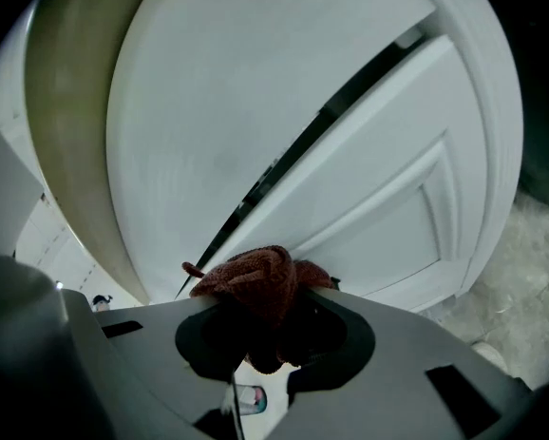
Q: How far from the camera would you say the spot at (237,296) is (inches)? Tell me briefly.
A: The z-distance from the camera to the spot at (237,296) is 3.2in.
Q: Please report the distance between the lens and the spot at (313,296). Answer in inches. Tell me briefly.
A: From the viewpoint of this photo, the spot at (313,296) is 3.4in away.
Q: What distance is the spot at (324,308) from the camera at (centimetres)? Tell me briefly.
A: The distance between the lens and the spot at (324,308) is 7.4cm.
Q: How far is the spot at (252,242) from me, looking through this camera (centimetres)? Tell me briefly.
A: The distance from the camera to the spot at (252,242) is 9.7cm.
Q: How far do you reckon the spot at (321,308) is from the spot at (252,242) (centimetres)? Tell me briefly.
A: The vector from the spot at (321,308) to the spot at (252,242) has a length of 6.0cm.
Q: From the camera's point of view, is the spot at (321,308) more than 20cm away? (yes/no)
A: No.
